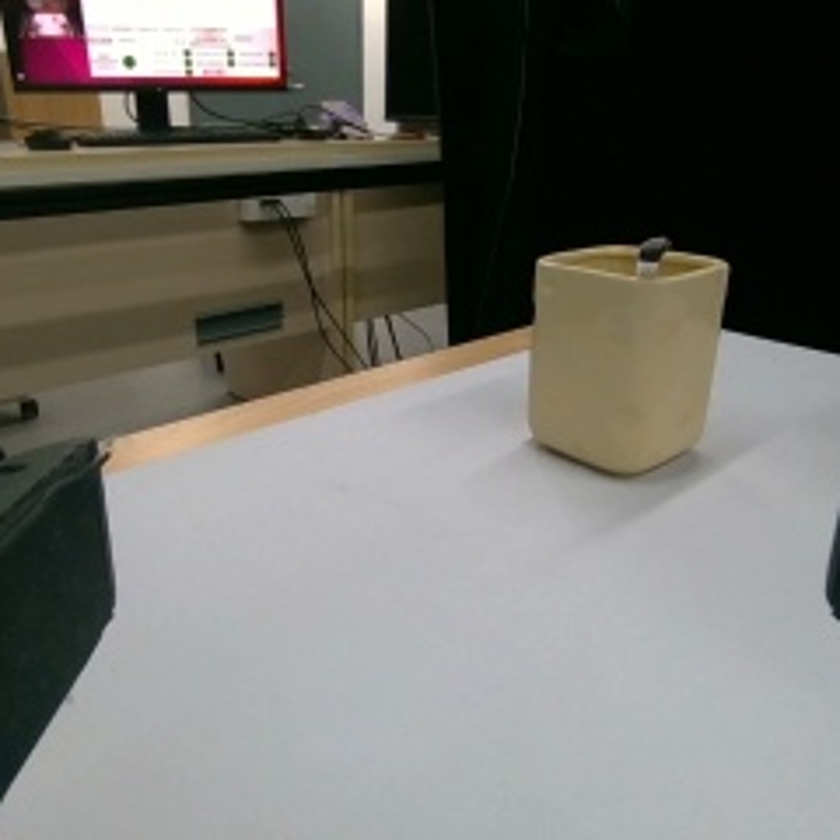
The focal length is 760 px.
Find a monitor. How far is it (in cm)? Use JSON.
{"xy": [145, 47], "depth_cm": 163.8}
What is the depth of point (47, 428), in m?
2.01
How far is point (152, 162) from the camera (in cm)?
135.7
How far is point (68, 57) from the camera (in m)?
1.57
